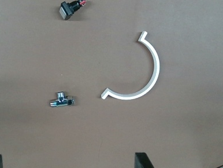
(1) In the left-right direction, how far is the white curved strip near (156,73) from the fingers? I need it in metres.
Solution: Right by 0.189 metres
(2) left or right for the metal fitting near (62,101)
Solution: Left
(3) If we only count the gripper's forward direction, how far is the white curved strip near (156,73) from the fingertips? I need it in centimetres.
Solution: 39.5 centimetres
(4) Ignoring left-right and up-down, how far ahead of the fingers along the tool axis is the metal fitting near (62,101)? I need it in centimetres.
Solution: 39.4 centimetres
